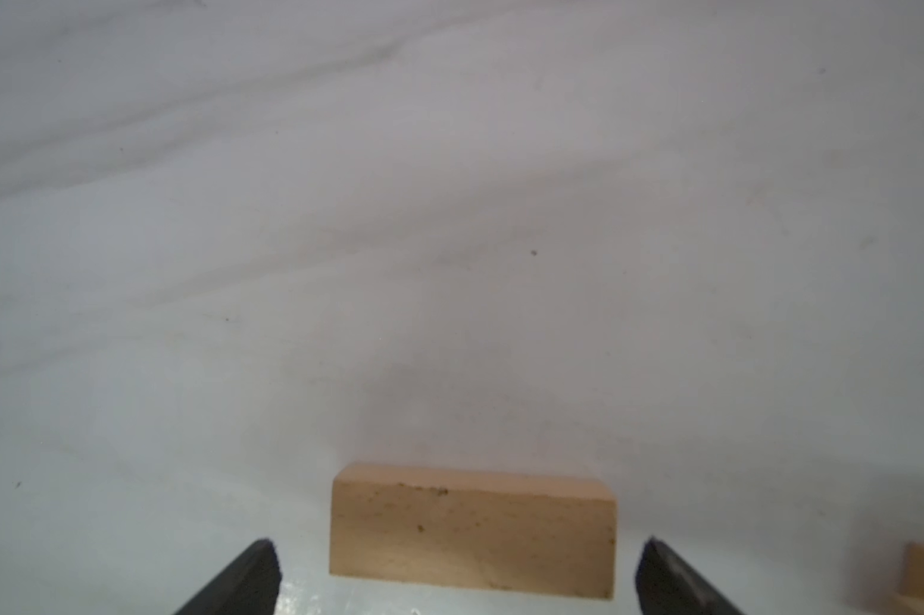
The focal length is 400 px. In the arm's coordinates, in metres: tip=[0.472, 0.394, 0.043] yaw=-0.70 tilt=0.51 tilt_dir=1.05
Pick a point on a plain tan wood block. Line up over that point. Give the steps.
Plain tan wood block: pixel (473, 530)
Spot straight below the gripper: (453, 551)
Gap right in the picture ≈ 0.005 m
Gap up in the picture ≈ 0.005 m
Picture right, in the arm's axes = (cos(yaw), sin(yaw)) = (cos(-0.70), sin(-0.70)) = (0.765, -0.644)
Picture up, in the arm's axes = (-sin(yaw), cos(yaw)) = (0.644, 0.765)
Move = gap right × picture right + gap up × picture up = 0.005 × (0.765, -0.644) + 0.005 × (0.644, 0.765) = (0.007, 0.001) m
Goal = tip + move = (0.472, 0.394) + (0.007, 0.001) = (0.479, 0.395) m
Length of the move = √(0.007² + 0.001²) = 0.007 m
Lined up to begin with (within 0.02 m)? 0.007 < 0.02, so yes
